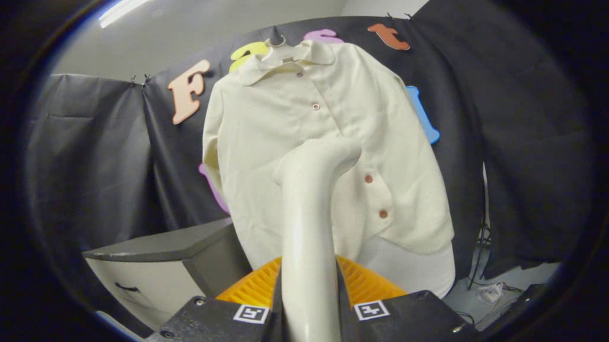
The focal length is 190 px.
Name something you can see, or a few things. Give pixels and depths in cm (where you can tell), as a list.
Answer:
- black cloth wall [508, 132]
- grey-topped cabinet [165, 245]
- cream plastic steamer handle [308, 263]
- cream buttoned shirt [277, 127]: 34.8 cm
- garment steamer [308, 239]

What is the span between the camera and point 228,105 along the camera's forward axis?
372 millimetres

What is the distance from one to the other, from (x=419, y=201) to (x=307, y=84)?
1.107ft

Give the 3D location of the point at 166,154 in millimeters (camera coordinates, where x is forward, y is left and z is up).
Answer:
(727, 637, 94)

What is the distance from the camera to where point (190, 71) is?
0.74m

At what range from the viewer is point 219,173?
37.0 centimetres

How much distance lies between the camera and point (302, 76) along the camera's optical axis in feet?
1.20

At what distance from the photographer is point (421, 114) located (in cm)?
65.4

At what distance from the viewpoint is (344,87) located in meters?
0.35

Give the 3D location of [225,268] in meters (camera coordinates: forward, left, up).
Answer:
(0.259, 0.130, -0.181)

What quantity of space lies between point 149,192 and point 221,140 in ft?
1.96

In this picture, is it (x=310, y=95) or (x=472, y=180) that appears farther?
(x=472, y=180)

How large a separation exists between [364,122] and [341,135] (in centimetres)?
5.3

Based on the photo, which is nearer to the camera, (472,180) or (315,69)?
(315,69)

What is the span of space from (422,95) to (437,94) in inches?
3.22

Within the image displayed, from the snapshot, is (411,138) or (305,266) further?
(411,138)

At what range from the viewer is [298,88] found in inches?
14.20

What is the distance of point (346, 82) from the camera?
1.162ft
